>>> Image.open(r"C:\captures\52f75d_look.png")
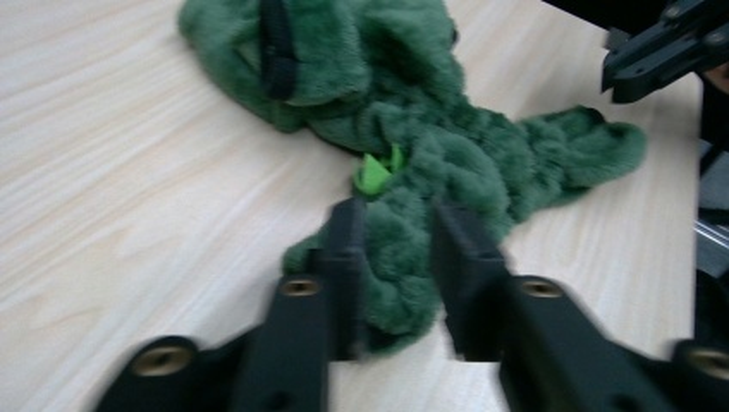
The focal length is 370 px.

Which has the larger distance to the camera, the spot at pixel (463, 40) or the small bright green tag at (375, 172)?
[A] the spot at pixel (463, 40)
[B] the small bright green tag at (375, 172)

[A]

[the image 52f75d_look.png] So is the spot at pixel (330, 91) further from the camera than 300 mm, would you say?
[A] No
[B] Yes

[A]

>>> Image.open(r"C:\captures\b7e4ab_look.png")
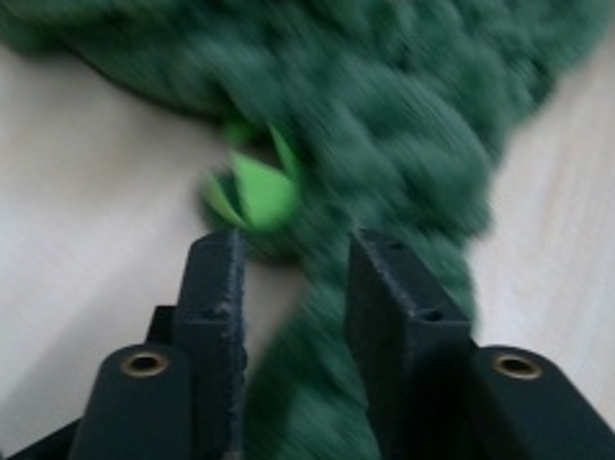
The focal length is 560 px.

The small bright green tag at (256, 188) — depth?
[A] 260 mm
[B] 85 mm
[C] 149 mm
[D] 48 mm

[C]

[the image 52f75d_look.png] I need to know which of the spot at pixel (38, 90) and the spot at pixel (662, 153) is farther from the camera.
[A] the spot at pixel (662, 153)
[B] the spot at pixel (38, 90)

[A]

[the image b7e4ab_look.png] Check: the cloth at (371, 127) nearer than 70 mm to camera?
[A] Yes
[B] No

[B]

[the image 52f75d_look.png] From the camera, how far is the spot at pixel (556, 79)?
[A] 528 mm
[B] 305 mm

[B]

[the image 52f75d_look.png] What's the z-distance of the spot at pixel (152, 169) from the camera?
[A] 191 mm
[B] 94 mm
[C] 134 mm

[A]

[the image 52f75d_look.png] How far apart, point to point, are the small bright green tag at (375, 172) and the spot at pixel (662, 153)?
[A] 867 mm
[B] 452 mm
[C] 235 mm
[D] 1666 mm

[C]

